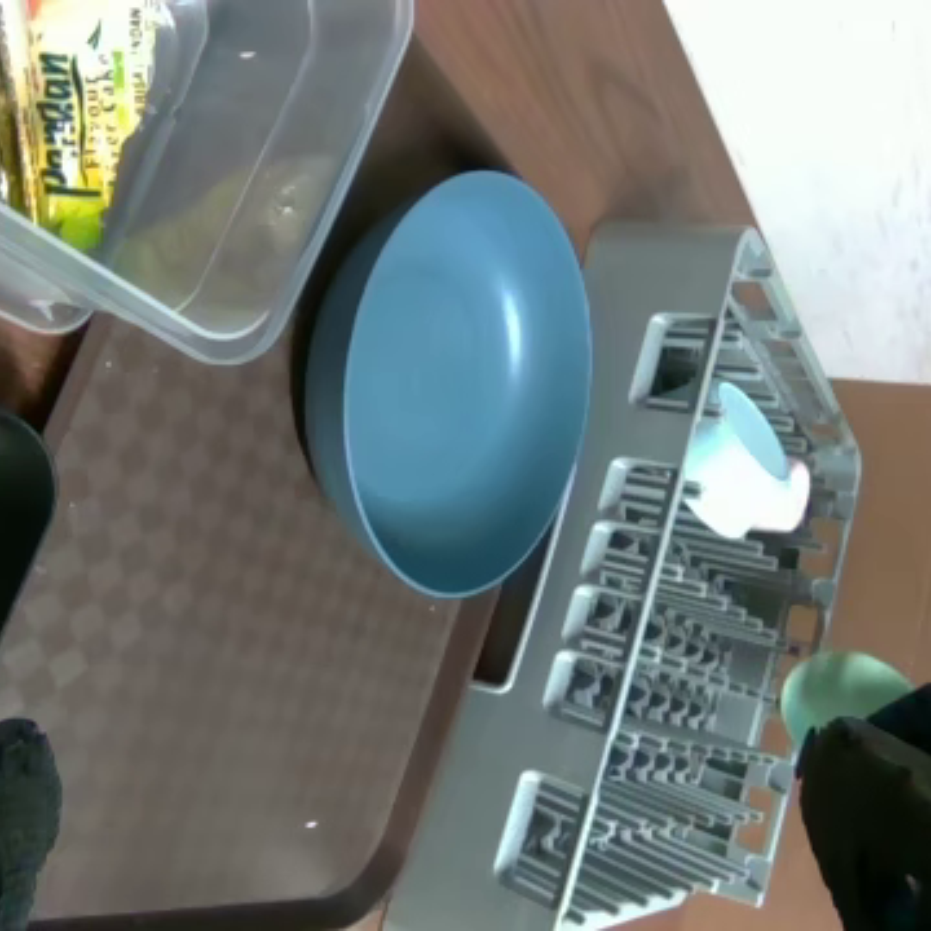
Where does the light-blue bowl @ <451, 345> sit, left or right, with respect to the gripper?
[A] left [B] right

B

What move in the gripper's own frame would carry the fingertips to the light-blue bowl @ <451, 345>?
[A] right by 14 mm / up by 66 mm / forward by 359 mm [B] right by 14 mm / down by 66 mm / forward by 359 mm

B

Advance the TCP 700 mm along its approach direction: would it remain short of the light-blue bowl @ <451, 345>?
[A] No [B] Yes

A

